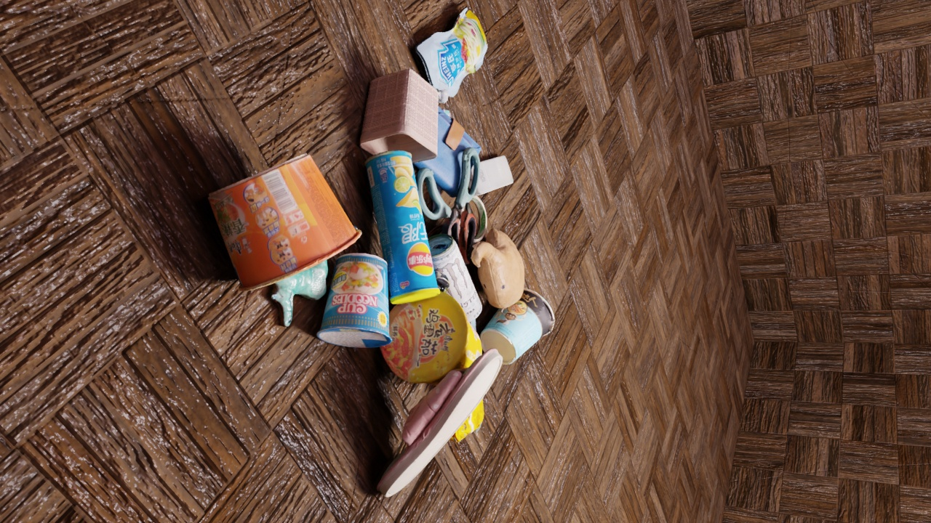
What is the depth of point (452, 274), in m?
1.02
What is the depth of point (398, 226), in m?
0.92
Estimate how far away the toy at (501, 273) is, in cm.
114.6
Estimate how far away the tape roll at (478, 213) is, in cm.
120.2
